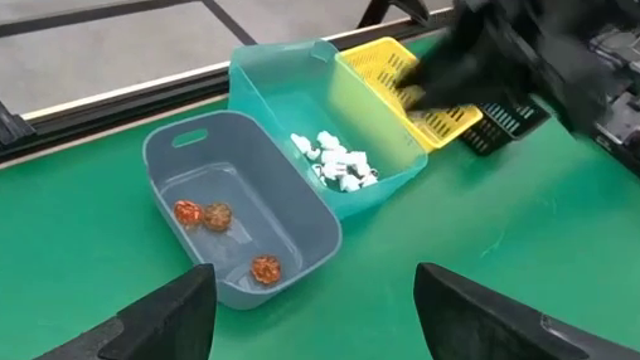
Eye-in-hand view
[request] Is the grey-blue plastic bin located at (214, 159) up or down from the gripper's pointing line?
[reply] down
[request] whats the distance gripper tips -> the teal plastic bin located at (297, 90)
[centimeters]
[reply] 40.3 cm
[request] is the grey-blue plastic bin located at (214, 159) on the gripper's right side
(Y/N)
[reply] N
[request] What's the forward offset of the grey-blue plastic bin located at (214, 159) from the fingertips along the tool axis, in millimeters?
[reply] 271 mm
